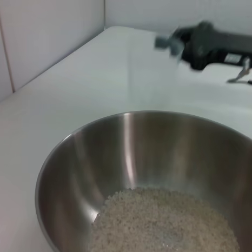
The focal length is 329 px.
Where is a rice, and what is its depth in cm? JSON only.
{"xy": [163, 227], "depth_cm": 35.1}
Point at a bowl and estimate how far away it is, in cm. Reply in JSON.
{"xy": [131, 146], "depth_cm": 38.8}
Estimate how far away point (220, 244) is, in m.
0.334
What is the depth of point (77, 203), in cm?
34.5
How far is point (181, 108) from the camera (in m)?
0.543
